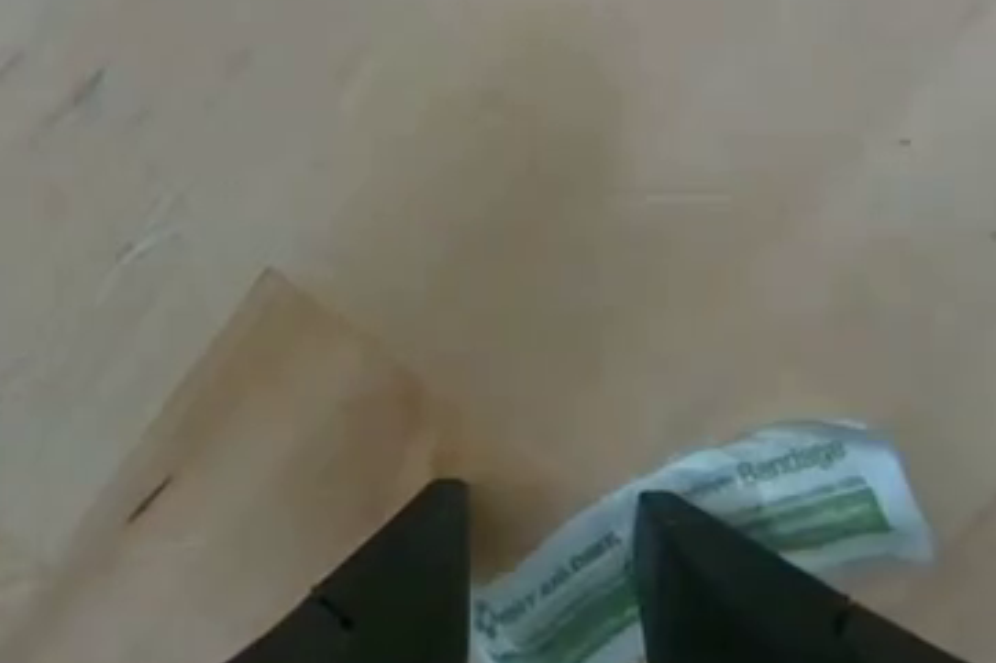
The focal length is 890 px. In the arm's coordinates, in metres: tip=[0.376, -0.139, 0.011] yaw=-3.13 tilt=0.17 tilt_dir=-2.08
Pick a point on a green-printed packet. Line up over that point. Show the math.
Green-printed packet: at (774, 507)
Going straight down, the gripper lands at: (555, 512)
Gap right in the picture: about 0.027 m
Gap up in the picture: about 0.002 m
Picture right, in the arm's axes = (cos(yaw), sin(yaw)) = (cos(-3.13), sin(-3.13)) = (-1.000, -0.012)
Picture up, in the arm's axes = (-sin(yaw), cos(yaw)) = (0.012, -1.000)
Move = gap right * picture right + gap up * picture up = 0.027 * (-1.000, -0.012) + 0.002 * (0.012, -1.000) = (-0.027, -0.002) m
New position = tip + move = (0.376, -0.139) + (-0.027, -0.002) = (0.349, -0.141) m
Length of the move = sqrt((-0.027)^2 + (-0.002)^2) = 0.027 m
Already lined up (within 0.02 m)? 0.027 >= 0.02, so no
